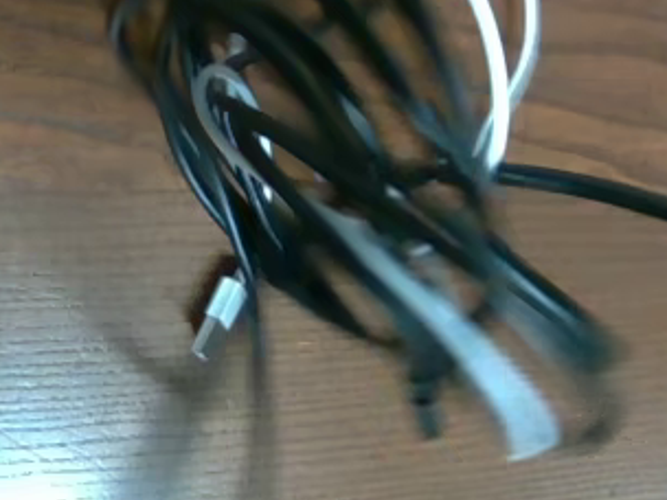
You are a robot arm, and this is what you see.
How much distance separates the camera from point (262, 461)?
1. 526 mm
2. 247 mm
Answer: 2
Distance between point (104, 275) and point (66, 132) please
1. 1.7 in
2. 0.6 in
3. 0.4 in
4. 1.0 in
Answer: 1
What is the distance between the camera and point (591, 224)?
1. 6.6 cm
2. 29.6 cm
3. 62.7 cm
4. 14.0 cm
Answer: 2
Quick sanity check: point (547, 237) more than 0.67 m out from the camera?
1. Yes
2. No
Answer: 2
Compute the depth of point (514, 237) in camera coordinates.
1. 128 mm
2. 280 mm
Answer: 2
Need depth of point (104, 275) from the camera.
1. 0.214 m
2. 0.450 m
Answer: 1
